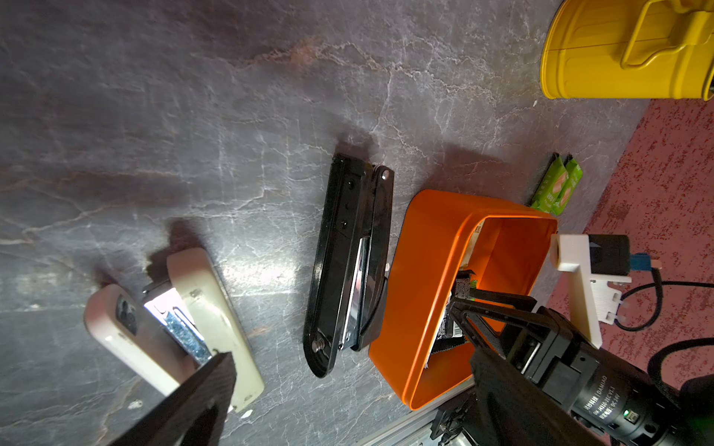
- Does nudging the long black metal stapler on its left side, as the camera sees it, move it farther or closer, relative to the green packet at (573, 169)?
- Closer.
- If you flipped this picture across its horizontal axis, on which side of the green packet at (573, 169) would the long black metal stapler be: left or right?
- Left.
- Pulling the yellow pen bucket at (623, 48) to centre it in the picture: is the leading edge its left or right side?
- Left.
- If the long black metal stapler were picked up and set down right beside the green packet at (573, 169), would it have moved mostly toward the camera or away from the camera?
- Away from the camera.
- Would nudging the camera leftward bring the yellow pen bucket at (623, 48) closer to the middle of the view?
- No.
